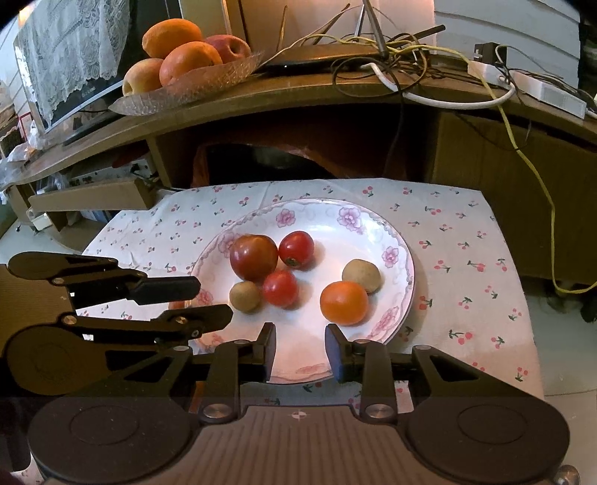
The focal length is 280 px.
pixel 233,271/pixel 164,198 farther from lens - pixel 164,198
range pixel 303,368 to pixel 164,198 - 361 millimeters
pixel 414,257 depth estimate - 242 millimeters
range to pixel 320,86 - 260 millimeters
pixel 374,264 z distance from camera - 230 millimeters
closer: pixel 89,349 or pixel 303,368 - pixel 89,349
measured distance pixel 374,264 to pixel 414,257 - 44 millimeters
